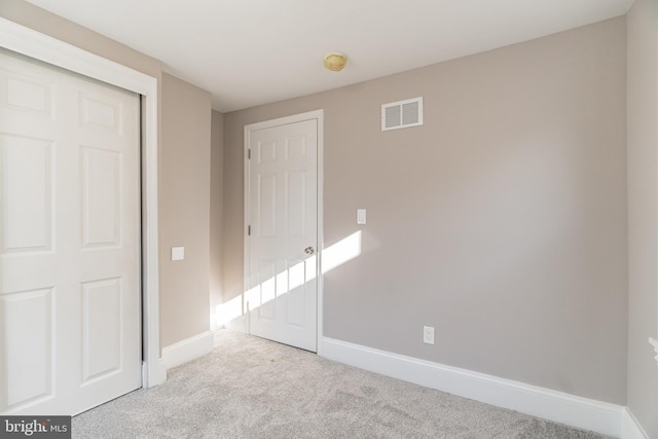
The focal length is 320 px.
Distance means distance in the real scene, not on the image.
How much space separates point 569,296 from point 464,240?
0.67 m

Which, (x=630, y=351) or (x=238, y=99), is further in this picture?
(x=238, y=99)

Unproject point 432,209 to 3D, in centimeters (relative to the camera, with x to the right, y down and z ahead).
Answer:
(77, -8, 234)

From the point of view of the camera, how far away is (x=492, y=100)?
7.02ft

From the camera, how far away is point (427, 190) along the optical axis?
237cm

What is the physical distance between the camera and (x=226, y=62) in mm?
2359

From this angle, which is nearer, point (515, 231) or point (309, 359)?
point (515, 231)

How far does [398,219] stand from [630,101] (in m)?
1.48

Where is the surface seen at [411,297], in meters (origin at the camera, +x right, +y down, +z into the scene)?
(0.64, 0.60, 2.43)

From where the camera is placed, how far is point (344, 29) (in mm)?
1935

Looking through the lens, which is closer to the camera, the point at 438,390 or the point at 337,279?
the point at 438,390

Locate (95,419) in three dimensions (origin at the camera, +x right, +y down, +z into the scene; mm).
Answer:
(-1392, 1193, 1881)

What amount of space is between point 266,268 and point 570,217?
8.26 ft

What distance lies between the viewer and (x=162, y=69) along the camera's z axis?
2479mm

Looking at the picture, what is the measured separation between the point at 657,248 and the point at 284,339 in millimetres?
2749

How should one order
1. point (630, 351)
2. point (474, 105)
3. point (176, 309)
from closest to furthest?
point (630, 351), point (474, 105), point (176, 309)

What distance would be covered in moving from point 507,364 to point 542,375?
192 mm

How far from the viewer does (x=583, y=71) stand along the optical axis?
1877 millimetres

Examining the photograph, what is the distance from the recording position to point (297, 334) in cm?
300

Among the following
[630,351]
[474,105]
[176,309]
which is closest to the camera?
[630,351]

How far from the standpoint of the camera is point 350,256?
270cm

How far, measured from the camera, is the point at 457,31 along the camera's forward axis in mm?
1945

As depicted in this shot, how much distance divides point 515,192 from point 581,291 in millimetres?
689
